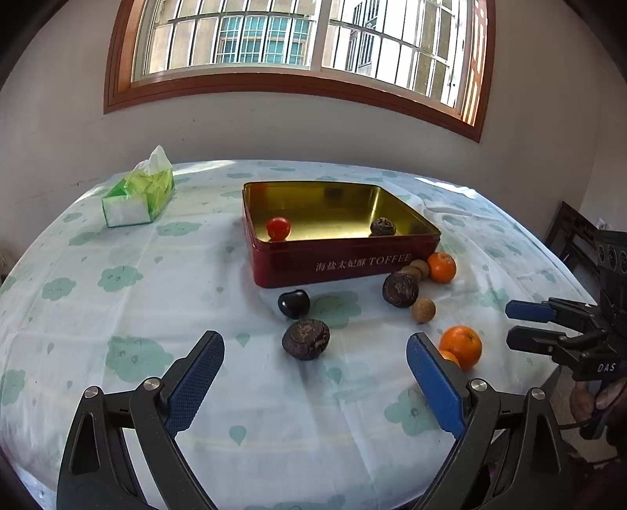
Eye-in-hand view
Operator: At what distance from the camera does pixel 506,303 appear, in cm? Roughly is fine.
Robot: 26 centimeters
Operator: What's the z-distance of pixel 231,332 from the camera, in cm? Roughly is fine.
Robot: 19 centimeters
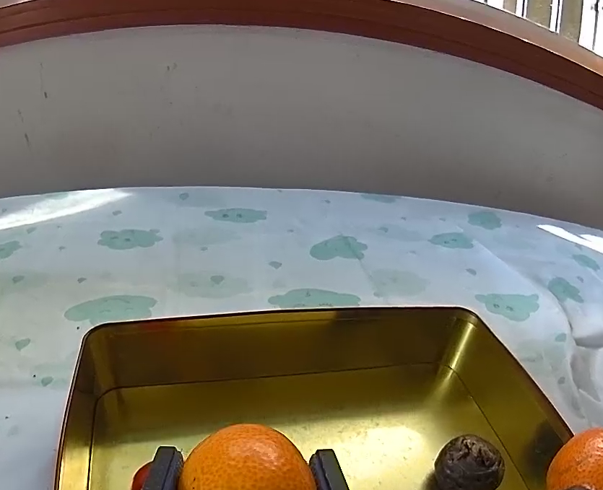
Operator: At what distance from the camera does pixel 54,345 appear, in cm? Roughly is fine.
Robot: 26 centimeters
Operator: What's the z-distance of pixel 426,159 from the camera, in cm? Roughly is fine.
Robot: 70 centimeters
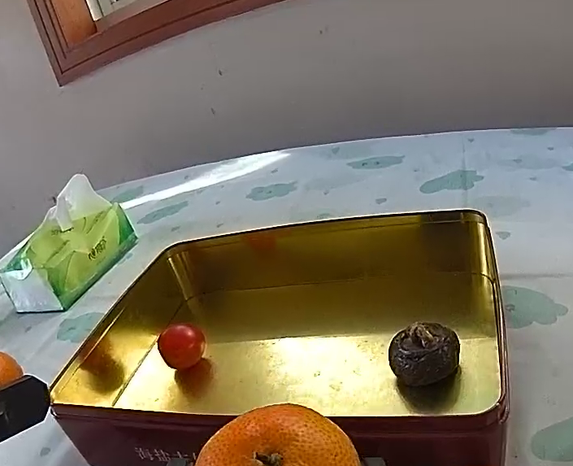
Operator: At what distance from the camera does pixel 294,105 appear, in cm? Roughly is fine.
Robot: 80 centimeters
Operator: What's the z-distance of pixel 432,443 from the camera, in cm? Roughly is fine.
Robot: 17 centimeters
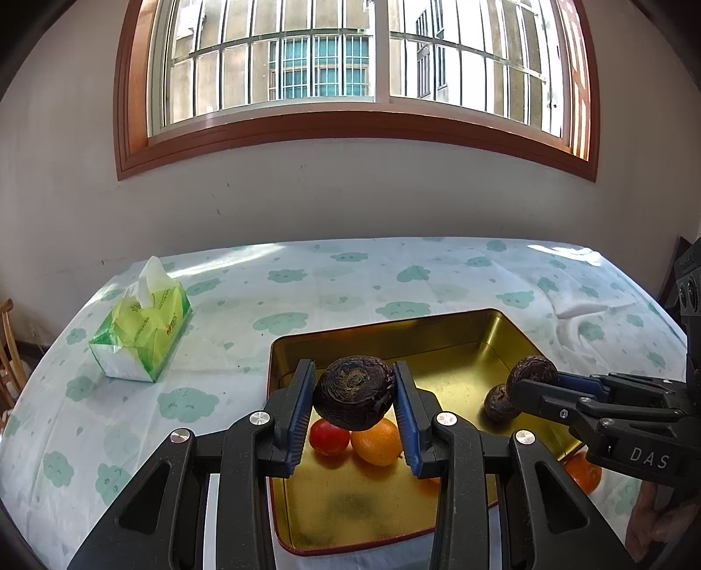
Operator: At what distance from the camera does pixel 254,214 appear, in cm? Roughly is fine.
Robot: 62 centimeters
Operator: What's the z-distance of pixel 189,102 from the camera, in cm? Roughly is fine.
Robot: 59 centimeters
